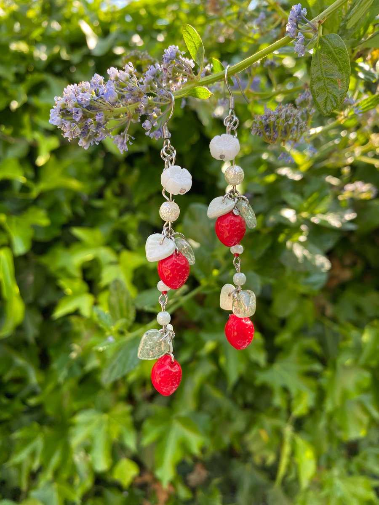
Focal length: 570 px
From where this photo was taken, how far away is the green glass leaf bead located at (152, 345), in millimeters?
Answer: 188 millimeters.
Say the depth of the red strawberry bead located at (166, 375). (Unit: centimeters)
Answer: 18.6 centimeters.
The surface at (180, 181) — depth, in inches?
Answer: 6.9 inches.
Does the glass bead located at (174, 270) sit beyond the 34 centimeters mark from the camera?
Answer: No.
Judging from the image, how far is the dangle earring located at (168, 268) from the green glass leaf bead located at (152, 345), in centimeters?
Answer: 2.7 centimeters.
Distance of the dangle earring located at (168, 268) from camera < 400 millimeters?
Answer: Yes.
